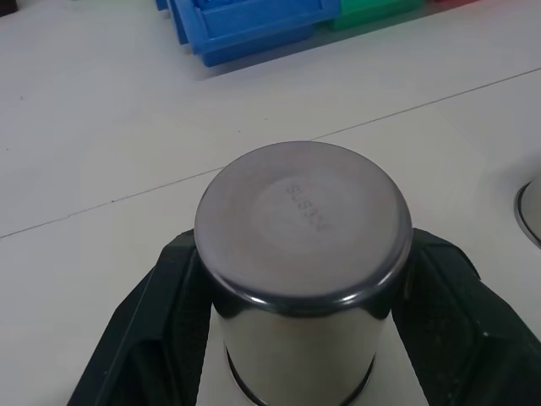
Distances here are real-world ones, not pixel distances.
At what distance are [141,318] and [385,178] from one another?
60mm

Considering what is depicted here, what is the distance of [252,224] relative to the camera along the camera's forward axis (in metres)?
0.072

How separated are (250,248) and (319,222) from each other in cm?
1.6

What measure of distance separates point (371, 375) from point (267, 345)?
0.146 ft

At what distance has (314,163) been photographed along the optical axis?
0.273ft

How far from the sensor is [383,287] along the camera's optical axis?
6.3 centimetres

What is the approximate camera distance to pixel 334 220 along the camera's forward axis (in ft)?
0.234

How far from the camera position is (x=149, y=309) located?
61 mm

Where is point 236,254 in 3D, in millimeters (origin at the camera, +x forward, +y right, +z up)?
(67, -7, -10)

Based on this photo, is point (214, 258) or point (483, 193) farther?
point (483, 193)

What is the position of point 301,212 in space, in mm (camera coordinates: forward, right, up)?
(73, 7, -2)

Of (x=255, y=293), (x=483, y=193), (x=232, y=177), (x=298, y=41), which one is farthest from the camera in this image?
(x=298, y=41)

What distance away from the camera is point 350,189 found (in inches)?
3.03

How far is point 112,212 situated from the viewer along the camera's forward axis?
17.5cm

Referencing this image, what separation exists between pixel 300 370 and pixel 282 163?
0.161 ft

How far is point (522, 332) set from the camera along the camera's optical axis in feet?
0.195

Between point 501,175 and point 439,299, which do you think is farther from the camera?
point 501,175

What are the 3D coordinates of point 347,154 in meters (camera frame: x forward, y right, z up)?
(0.085, 0.020, 0.013)

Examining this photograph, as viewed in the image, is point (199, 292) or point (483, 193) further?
point (483, 193)

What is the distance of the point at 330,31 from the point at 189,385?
1.004ft

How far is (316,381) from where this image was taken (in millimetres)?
82

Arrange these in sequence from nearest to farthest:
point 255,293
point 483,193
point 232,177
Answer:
point 255,293
point 232,177
point 483,193
